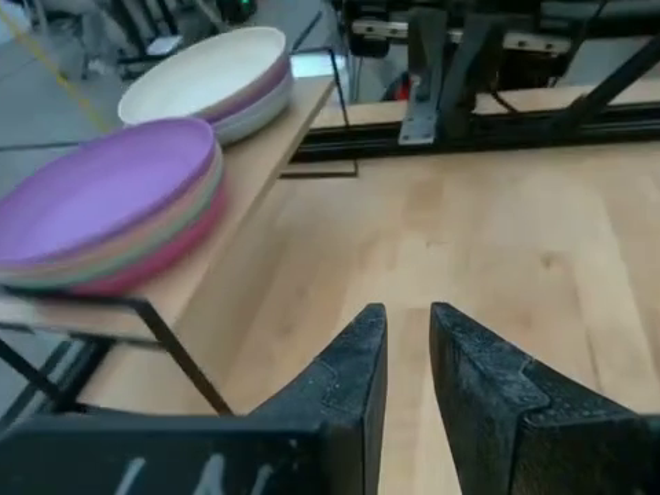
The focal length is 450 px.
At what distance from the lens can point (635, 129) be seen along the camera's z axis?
0.550 metres

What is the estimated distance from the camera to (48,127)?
3.131 metres

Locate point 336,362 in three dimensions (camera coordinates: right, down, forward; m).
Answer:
(0.001, 0.019, 0.074)

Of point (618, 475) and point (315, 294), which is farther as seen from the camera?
point (315, 294)

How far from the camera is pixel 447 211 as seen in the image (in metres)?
0.547

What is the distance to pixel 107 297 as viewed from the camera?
320 mm

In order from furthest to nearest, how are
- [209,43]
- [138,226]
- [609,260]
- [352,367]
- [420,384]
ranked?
[209,43], [609,260], [420,384], [138,226], [352,367]

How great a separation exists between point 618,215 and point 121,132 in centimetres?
51.8

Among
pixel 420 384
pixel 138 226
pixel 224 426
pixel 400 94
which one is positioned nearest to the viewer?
pixel 224 426

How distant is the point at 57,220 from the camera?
1.215 ft

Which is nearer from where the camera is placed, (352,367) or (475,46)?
(352,367)

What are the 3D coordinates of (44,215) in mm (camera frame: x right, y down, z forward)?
(-228, -26, 375)

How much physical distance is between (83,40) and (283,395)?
14.373ft

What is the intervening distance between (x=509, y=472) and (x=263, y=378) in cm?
39.5

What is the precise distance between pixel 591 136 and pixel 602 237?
0.631 ft

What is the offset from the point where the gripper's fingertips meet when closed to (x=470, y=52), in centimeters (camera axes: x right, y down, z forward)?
(8.6, -16.6, 21.9)

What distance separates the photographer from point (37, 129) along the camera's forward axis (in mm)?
3131

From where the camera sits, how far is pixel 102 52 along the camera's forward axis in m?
3.608

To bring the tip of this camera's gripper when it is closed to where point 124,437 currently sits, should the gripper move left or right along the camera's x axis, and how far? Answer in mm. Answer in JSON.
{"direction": "left", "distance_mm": 36}

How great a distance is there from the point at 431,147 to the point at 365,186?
117 mm

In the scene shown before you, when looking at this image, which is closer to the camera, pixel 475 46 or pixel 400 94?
pixel 475 46

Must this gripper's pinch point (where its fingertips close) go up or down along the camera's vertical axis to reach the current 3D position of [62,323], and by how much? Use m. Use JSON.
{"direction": "down", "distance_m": 0.034}

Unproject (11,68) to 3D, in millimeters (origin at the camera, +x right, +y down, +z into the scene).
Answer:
(-2951, -1672, 4400)

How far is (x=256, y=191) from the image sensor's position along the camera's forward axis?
0.404 metres

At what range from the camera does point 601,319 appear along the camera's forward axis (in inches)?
15.05

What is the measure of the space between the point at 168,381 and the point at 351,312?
0.196 metres

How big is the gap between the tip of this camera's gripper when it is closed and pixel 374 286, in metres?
0.377
